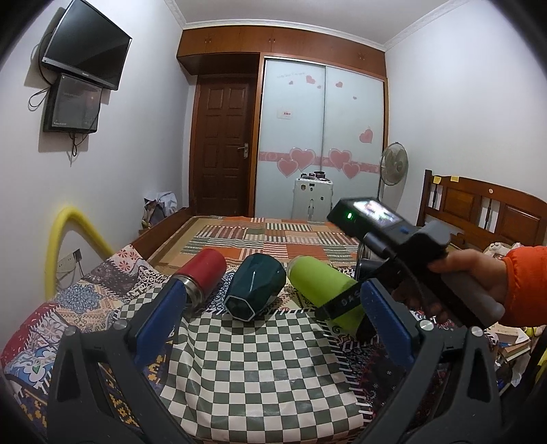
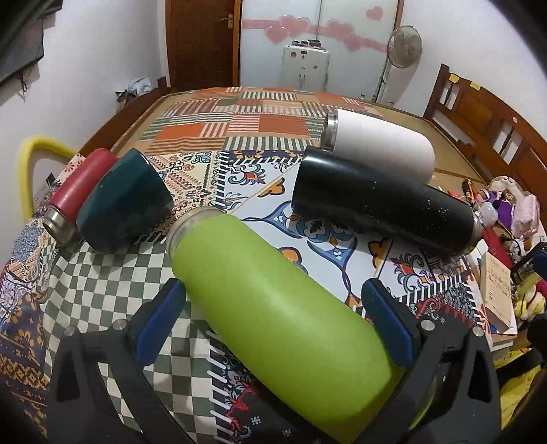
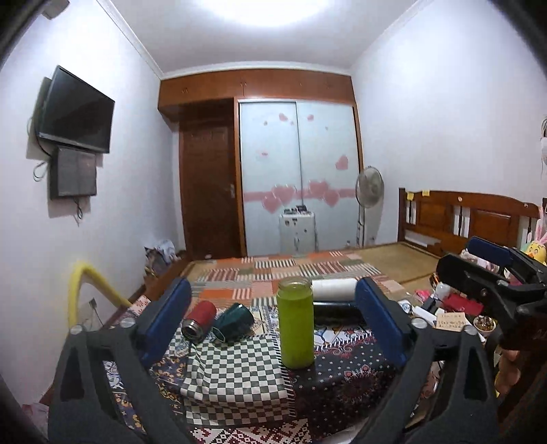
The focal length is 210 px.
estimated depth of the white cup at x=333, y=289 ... 516mm
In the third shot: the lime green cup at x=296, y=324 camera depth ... 313mm
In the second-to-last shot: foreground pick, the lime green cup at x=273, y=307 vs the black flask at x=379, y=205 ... The lime green cup
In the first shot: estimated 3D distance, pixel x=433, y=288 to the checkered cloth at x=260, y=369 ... 190mm
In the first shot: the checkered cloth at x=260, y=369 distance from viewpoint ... 179mm
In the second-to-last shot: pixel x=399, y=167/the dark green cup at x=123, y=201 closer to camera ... The dark green cup at x=123, y=201
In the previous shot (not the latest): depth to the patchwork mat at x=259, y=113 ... 801mm
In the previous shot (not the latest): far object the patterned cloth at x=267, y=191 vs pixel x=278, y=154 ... Pixel x=278, y=154
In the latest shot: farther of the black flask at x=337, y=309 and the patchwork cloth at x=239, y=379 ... The black flask
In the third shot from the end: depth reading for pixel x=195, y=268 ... 281mm
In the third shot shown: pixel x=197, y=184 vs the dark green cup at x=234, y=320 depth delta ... 2491mm
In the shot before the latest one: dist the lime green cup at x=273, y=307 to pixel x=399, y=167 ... 192mm
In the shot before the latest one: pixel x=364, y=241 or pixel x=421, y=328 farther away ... Pixel x=364, y=241
